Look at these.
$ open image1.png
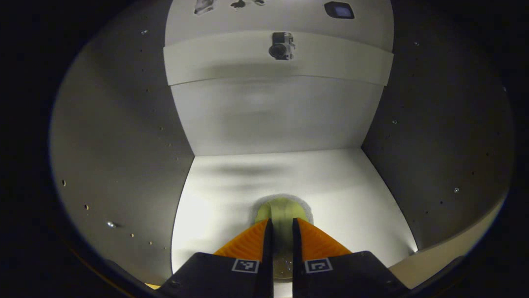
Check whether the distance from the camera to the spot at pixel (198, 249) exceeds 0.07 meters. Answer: yes
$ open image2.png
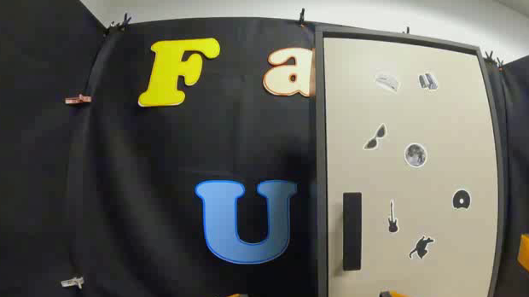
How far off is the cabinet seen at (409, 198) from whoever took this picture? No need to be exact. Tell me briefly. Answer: Its depth is about 0.43 meters.
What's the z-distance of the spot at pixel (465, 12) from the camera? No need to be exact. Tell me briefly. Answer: It's roughly 1.17 meters from the lens.
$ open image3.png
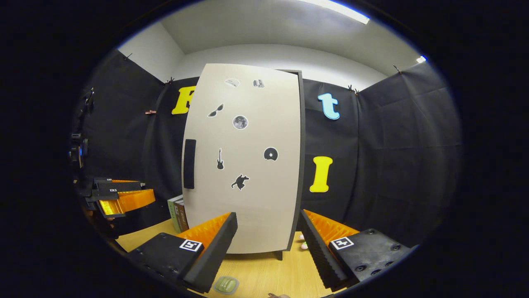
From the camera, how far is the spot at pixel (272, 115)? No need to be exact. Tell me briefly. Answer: Approximately 0.39 meters.
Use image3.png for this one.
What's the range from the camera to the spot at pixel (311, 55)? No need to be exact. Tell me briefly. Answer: Around 1.07 meters.
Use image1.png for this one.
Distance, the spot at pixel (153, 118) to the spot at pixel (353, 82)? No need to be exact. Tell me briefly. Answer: Looks like 0.30 meters.
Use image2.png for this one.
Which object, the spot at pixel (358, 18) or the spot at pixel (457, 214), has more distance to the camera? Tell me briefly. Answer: The spot at pixel (358, 18), by depth.
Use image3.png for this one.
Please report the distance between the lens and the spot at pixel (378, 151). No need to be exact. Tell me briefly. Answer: Close to 0.71 meters.
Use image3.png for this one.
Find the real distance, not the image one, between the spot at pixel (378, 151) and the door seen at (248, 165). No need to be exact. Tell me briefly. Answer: That's roughly 0.94 meters.
